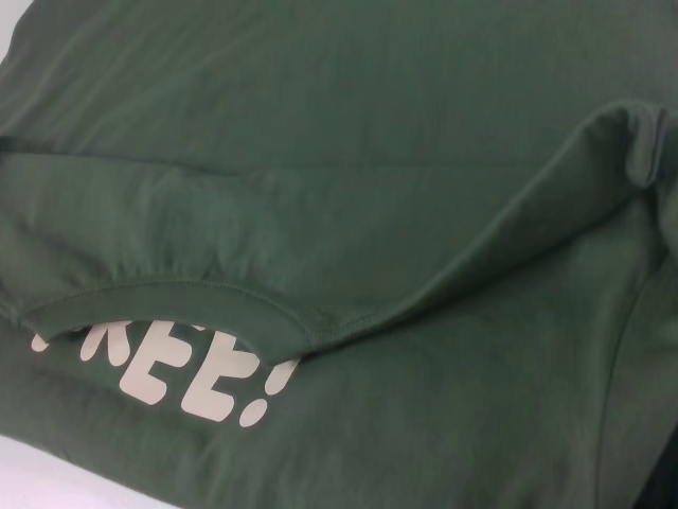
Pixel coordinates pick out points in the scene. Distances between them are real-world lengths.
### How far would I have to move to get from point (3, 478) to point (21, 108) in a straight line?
27.2 centimeters

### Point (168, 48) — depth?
41.5 centimeters

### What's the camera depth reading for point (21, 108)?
46.3 centimeters

